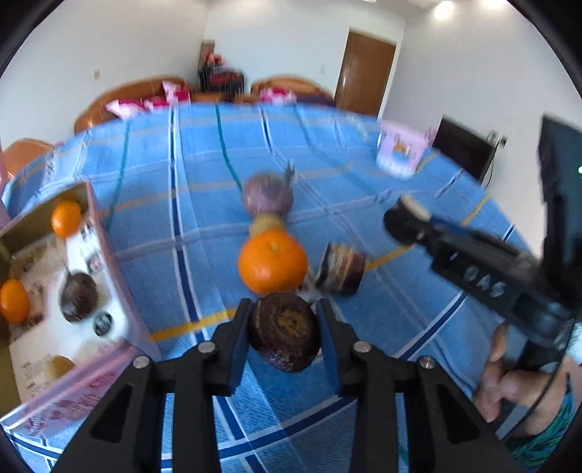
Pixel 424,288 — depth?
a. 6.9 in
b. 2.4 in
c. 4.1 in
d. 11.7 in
a

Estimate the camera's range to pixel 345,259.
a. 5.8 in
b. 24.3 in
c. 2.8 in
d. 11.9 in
a

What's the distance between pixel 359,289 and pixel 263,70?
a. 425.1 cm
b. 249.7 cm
a

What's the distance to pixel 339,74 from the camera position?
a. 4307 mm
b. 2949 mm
b

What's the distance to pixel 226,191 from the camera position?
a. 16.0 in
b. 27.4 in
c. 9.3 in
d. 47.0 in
c

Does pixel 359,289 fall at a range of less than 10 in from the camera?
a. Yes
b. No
a

